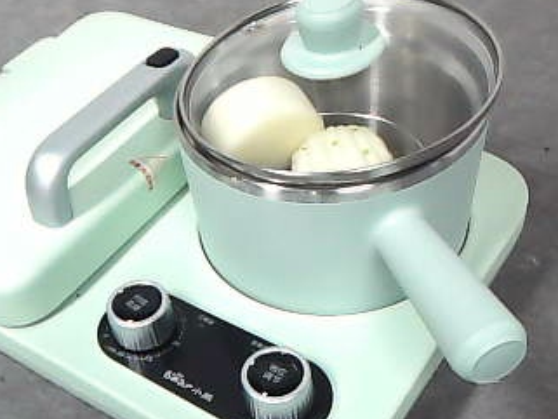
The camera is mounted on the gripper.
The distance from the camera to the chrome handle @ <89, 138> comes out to 0.421 m.
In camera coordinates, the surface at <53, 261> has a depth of 0.408 m.
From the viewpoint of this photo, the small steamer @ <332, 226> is 0.362 m away.
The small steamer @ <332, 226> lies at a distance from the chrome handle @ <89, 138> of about 0.148 m.
